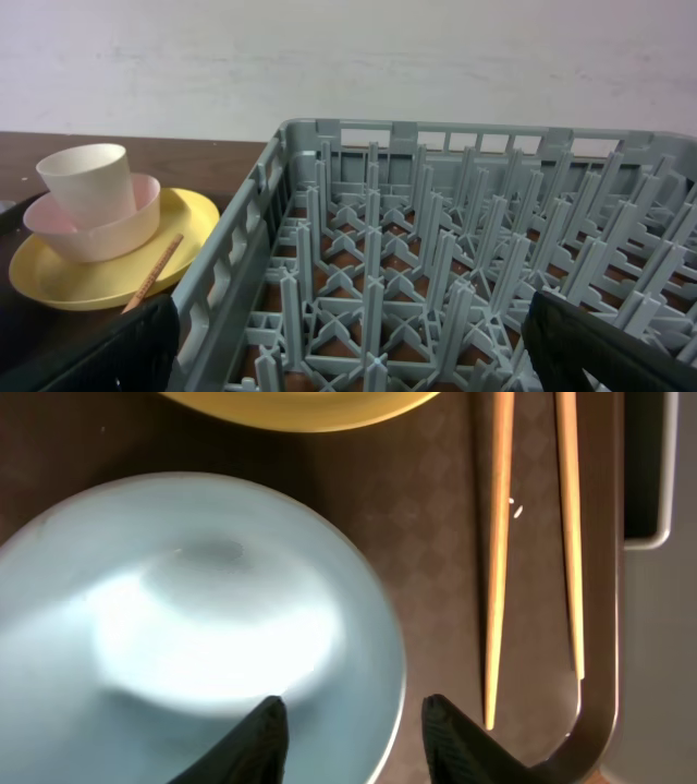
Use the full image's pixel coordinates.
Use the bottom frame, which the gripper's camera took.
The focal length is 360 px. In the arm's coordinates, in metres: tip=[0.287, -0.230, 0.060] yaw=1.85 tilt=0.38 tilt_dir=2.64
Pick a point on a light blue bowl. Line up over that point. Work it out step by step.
Light blue bowl: pixel (186, 622)
Where the gripper would land: (314, 648)
Offset right in the picture ≈ -0.048 m
Offset up in the picture ≈ 0.013 m
Picture right, in the arm's axes = (cos(yaw), sin(yaw)) = (cos(1.85), sin(1.85)) = (-0.276, 0.961)
Picture up, in the arm's axes = (-sin(yaw), cos(yaw)) = (-0.961, -0.276)
Move = offset right × picture right + offset up × picture up = -0.048 × (-0.276, 0.961) + 0.013 × (-0.961, -0.276) = (0.001, -0.050) m
Goal = tip + move = (0.287, -0.230) + (0.001, -0.050) = (0.288, -0.280) m
Distance to move = √(0.001² + (-0.050)²) = 0.050 m
Lined up to begin with (within 0.02 m)? 0.050 ≥ 0.02, so no
